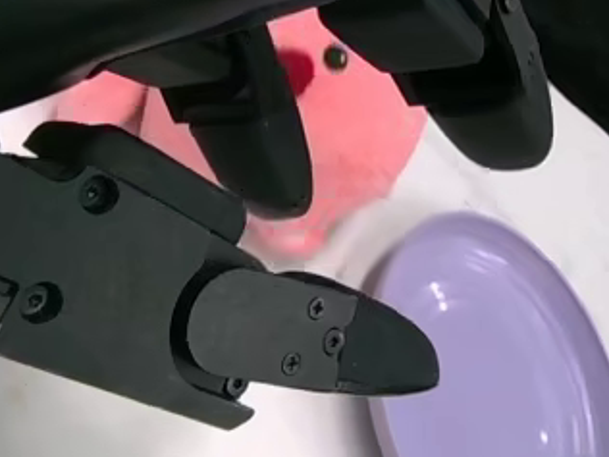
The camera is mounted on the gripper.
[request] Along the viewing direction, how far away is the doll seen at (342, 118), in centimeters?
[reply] 30.1 centimeters
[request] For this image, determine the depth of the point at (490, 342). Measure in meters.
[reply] 0.438 meters
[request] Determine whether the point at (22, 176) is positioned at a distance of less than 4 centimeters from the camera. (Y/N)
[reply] N
